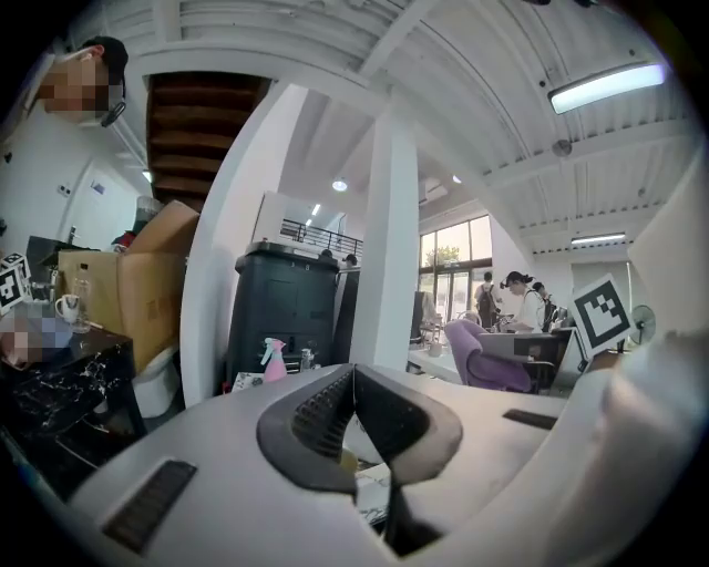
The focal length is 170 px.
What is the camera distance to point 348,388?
0.097 metres

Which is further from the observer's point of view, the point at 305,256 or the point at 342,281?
the point at 342,281

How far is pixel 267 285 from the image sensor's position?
733 mm

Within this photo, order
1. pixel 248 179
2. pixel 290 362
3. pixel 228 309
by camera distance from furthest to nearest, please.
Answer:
pixel 228 309 > pixel 248 179 > pixel 290 362

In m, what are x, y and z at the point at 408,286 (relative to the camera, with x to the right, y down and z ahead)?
(0.270, 0.009, 0.796)

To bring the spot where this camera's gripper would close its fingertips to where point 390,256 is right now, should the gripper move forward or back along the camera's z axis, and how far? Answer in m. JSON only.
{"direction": "forward", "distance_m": 0.644}

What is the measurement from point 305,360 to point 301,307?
0.375m

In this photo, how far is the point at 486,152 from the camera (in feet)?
4.280

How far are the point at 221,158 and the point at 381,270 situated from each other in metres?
2.036

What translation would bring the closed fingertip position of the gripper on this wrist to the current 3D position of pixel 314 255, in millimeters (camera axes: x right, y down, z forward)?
(-197, -196, 692)

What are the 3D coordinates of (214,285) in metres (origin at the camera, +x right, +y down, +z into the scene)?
(-0.694, 0.004, 0.705)

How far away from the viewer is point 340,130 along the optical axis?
9.089 ft

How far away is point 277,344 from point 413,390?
468 millimetres

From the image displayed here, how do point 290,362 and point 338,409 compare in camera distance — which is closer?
point 338,409

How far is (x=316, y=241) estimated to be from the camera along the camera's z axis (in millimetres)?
5892

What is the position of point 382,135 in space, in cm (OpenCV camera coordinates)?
(21.1, -104.9, 94.5)

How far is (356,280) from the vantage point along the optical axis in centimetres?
117.1

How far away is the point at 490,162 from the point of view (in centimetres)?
142.0

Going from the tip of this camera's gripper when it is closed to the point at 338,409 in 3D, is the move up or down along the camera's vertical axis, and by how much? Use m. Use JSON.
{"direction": "down", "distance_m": 0.022}

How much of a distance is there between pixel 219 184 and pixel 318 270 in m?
0.668

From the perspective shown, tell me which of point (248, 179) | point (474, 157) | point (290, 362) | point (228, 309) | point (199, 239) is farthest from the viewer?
point (474, 157)

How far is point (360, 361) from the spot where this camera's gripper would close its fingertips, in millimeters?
762

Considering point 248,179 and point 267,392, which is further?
point 248,179

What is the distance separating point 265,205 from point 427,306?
6.684 ft

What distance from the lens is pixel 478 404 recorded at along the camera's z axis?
0.166ft

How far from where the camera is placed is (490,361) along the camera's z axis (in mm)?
154

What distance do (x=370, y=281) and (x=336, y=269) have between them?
23.6 centimetres
